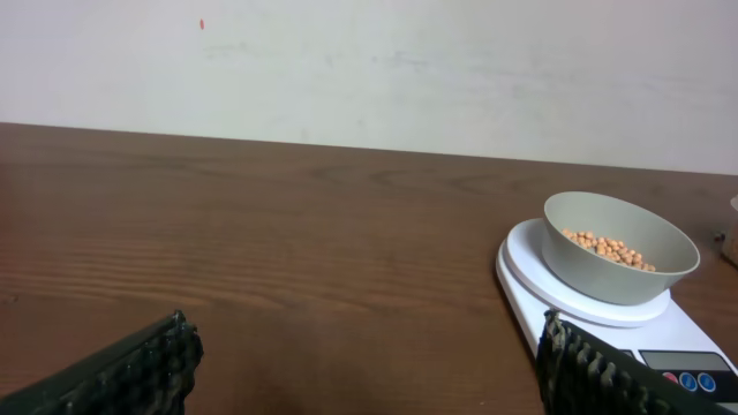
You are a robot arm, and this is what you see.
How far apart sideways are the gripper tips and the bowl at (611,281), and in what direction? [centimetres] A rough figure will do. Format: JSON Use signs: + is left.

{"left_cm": -18}

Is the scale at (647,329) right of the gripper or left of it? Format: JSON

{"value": "right"}

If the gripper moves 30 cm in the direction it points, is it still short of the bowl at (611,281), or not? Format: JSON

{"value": false}

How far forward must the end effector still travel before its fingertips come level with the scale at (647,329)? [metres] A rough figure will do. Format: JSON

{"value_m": 0.16}

